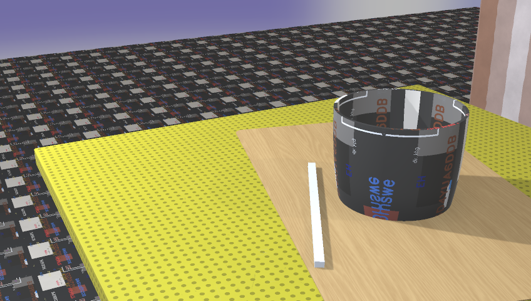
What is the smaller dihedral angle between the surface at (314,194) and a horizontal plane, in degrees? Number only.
1
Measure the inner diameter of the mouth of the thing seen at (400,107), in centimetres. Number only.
16
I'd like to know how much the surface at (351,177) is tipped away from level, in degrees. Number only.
84
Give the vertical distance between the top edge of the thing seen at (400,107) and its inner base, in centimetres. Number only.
11
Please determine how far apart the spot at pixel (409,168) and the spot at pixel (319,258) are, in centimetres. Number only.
15
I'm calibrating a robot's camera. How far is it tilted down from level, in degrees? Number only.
22
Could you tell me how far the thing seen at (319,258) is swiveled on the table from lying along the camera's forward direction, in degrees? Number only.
2
